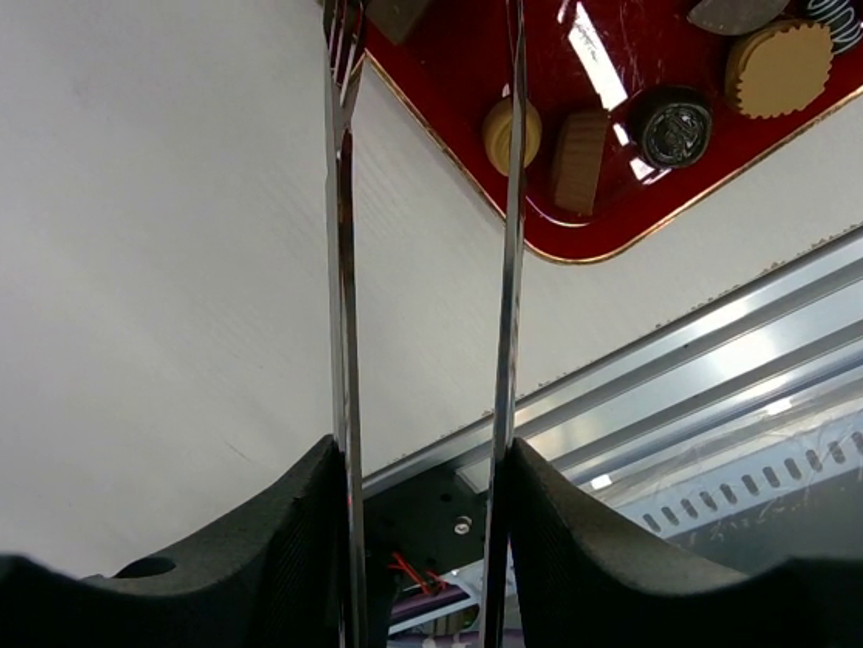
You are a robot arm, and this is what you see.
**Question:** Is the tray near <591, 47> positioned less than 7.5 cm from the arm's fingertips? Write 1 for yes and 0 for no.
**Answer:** 0

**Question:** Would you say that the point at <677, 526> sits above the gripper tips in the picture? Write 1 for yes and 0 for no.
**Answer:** 0

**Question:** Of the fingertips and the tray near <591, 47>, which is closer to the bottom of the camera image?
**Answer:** the fingertips

